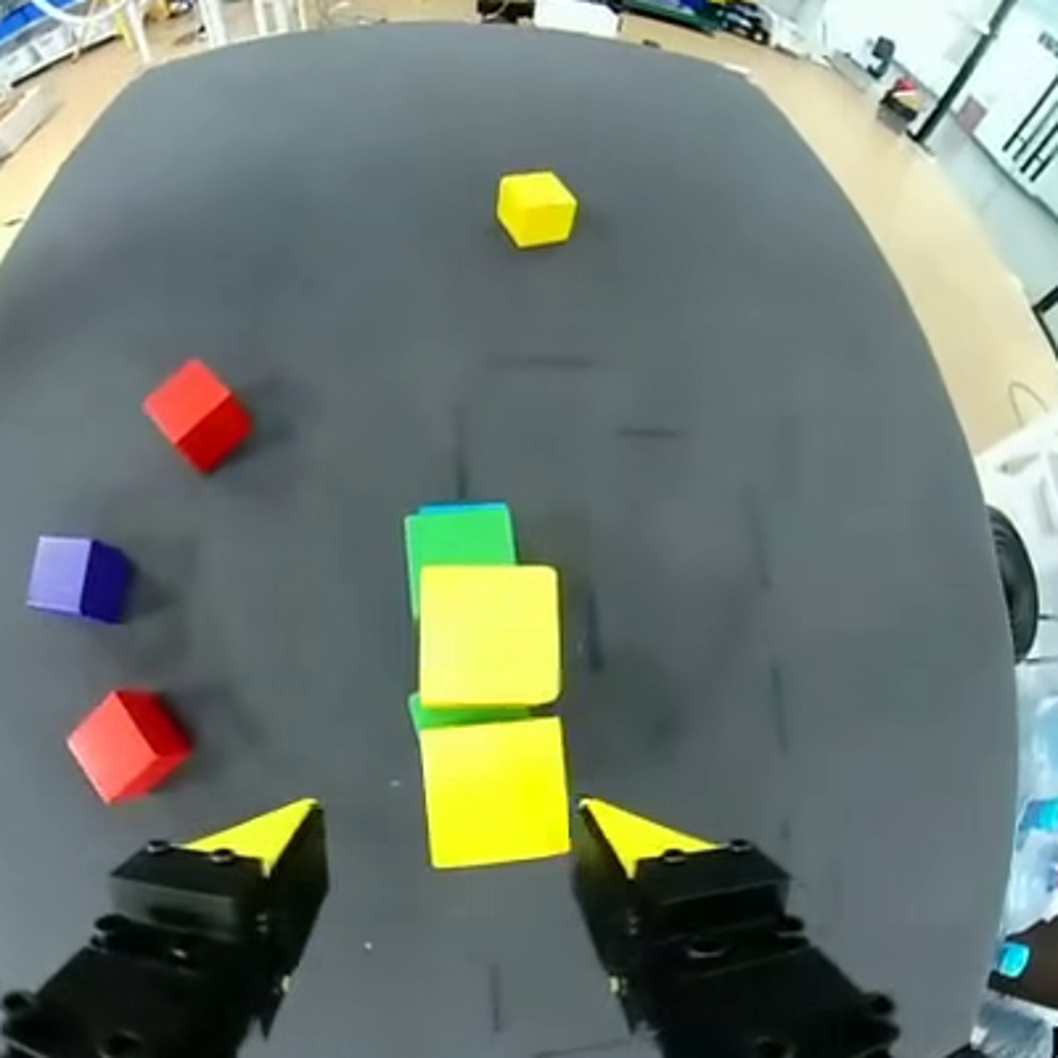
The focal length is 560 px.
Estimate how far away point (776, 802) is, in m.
0.204
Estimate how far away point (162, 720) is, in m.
0.189
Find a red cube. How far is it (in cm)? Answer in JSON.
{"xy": [197, 408], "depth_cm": 18.9}
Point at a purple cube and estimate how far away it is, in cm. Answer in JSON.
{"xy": [78, 575], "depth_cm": 17.3}
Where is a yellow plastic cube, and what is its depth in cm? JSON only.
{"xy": [495, 792], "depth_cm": 11.4}
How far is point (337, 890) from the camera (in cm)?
18.8
